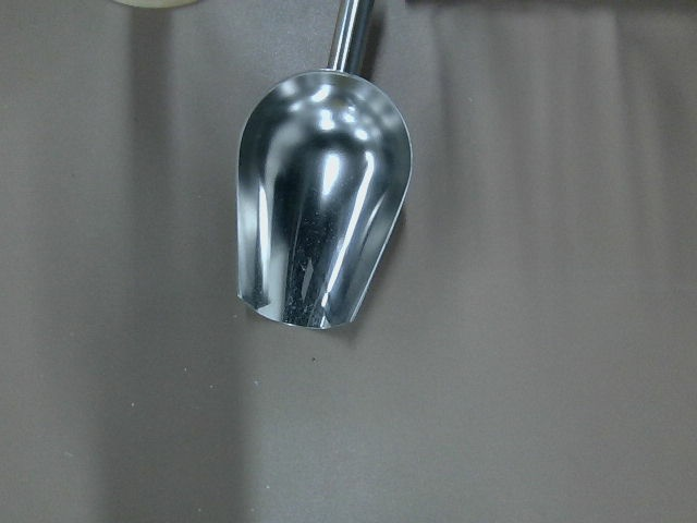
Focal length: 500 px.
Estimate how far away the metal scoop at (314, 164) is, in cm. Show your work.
True size ≈ 9.6 cm
Endpoints: (239, 164), (411, 164)
Apparent size = 411 - 239 = 172 px
Distance from the camera = focal length * true size / apparent size = 500 * 9.6 / 172 = 27.9 cm
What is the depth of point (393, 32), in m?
0.326
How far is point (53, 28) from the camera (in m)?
0.314
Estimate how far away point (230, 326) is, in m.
0.312
